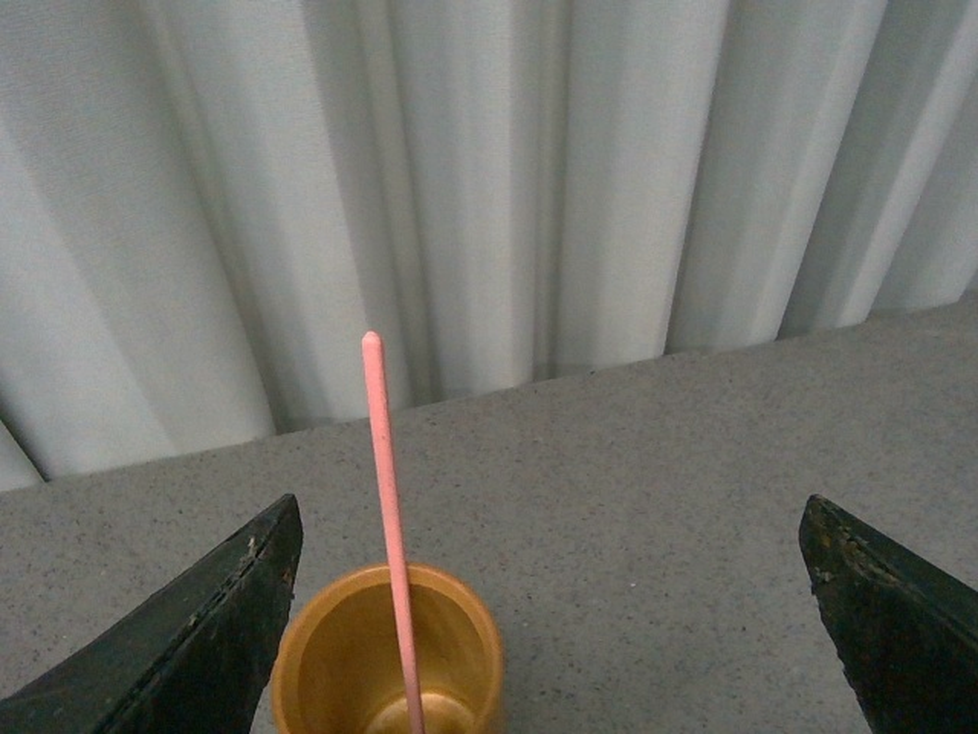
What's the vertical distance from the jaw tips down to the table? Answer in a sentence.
To bring its tips level with the table, the hand must descend 264 mm.
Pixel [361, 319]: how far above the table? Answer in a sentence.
Relative to the table, the height of pixel [361, 319] is 92 mm.
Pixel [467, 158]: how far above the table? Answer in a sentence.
Relative to the table, the height of pixel [467, 158] is 192 mm.
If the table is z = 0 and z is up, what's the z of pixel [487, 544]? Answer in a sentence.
Measured up from the table, pixel [487, 544] is at 0 mm.
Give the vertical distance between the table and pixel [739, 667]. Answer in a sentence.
Pixel [739, 667] is 0 mm above the table.
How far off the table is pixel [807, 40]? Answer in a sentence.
Pixel [807, 40] is 251 mm above the table.
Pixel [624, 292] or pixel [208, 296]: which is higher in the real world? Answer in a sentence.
Of pixel [624, 292] and pixel [208, 296], pixel [208, 296] is higher.
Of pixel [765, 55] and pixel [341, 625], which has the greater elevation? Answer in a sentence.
The one that's higher is pixel [765, 55].
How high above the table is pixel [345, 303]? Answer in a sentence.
Measured up from the table, pixel [345, 303] is at 104 mm.
